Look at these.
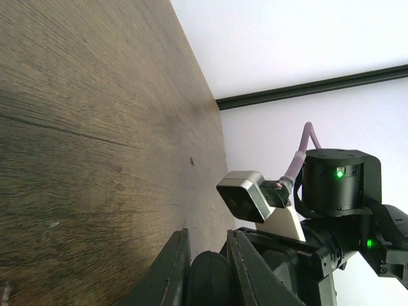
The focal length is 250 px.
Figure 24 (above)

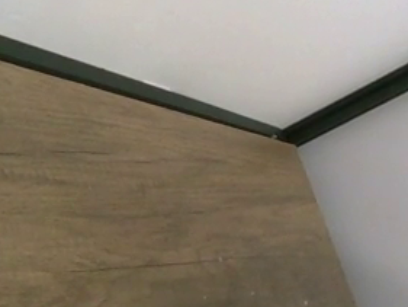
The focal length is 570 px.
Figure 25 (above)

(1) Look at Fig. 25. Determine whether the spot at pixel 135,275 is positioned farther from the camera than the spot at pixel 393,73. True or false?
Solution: False.
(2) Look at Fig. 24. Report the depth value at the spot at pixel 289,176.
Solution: 0.213 meters.
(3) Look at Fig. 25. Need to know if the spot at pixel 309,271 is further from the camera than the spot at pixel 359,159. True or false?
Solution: False.
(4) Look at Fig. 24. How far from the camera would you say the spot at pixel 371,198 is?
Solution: 0.243 meters.
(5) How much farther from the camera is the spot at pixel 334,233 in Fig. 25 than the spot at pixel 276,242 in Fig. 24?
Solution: 0.648 meters.
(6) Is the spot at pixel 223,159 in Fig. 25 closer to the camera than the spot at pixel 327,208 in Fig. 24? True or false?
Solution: False.
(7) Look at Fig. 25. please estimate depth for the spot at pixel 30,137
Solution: 0.422 meters.
